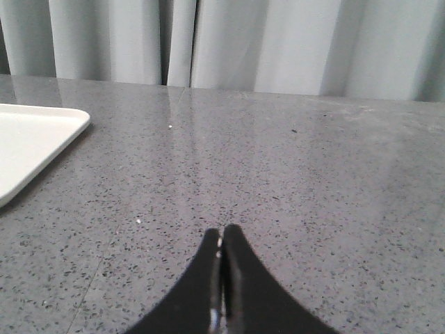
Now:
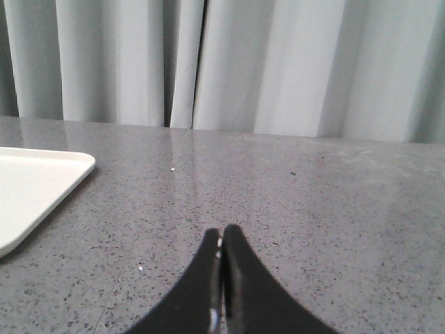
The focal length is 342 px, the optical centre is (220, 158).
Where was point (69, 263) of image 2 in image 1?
[66, 216]
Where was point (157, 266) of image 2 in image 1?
[155, 219]
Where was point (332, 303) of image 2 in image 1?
[332, 253]
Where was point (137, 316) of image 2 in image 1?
[135, 268]
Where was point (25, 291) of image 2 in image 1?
[20, 243]
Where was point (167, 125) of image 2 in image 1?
[164, 83]
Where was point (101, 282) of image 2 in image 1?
[98, 234]
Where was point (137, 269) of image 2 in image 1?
[135, 222]
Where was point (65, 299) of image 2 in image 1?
[61, 250]
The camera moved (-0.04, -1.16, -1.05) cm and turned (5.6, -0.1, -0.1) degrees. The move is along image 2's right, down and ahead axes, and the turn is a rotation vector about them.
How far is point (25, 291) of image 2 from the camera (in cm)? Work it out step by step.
Same point in image 1: (20, 243)
Lens distortion: small
With the camera's turn undone = (20, 243) rotated by (-5.6, 0.1, 0.1) degrees = (15, 279)
Shift in y = 279 - 291 = -12 px
Pixels from centre = 279 - 158 = 121 px
Depth = (focal length · move down - pixels from centre · move ahead) / shift = (342 · (-1.16) - 121 · (-1.05)) / (-12) = (-396.72 - (-127.05)) / (-12) = -269.67 / (-12) = 22.5 cm
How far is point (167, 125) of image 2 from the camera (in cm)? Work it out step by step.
Same point in image 1: (164, 83)
Lens distortion: small
With the camera's turn undone = (164, 83) rotated by (-5.6, 0.1, 0.1) degrees = (166, 117)
Shift in y = 117 - 125 = -8 px, too small to triangulate
Depth by eye ≈ 65.7 cm
